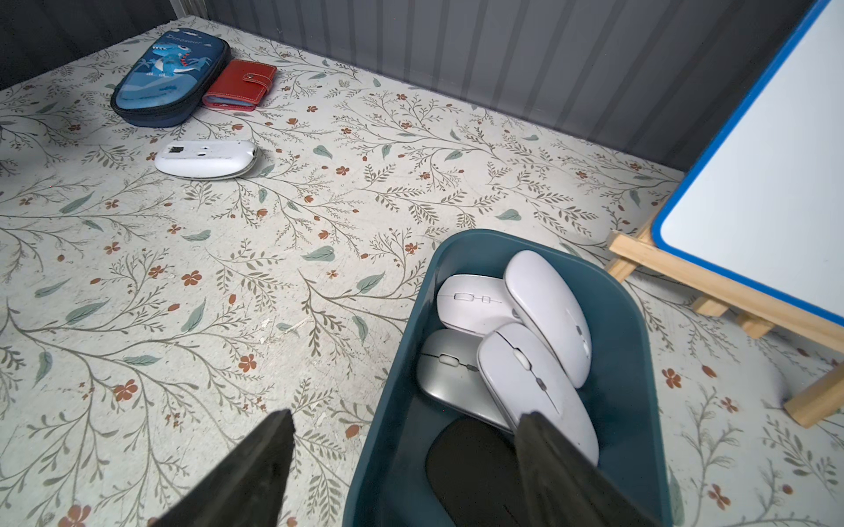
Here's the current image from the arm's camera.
Prompt: tool tip to the storage box near (x=391, y=495), in tool frame
Response: 0.5 inches to the left, 5.5 inches down and 2.1 inches forward to get there.

Prompt: Quick one: lateral offset from the jaws to the slim white mouse near (x=525, y=379)?
Response: Best guess: 3.2 inches to the right.

Prompt: what's the forward distance to the slim white mouse near (x=525, y=379) from the fingertips along the tool axis
Response: Still 3.5 inches.

Prompt: Fingertips to the stubby white mouse near (x=476, y=308): how far?
Response: roughly 6.9 inches

